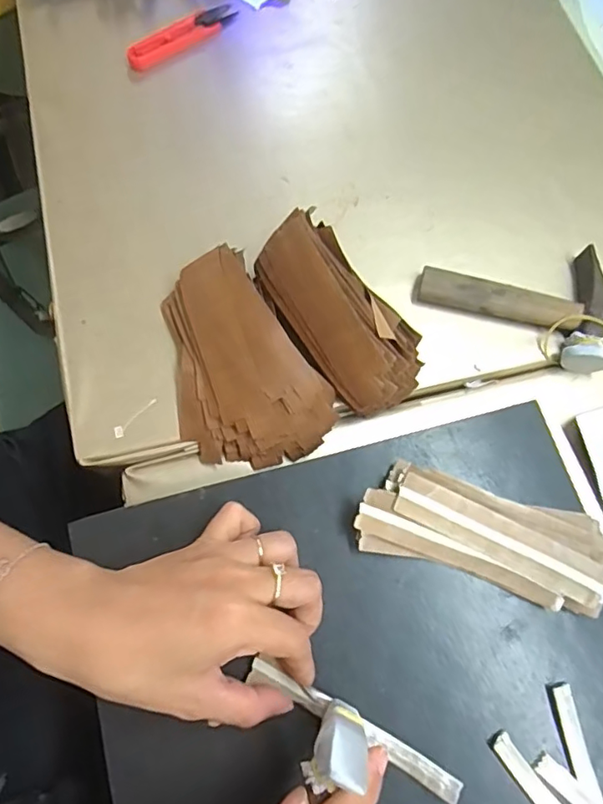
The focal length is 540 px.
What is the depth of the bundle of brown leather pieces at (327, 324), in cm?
35.6
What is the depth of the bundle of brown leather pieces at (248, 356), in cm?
34.8
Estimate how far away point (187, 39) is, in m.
0.440
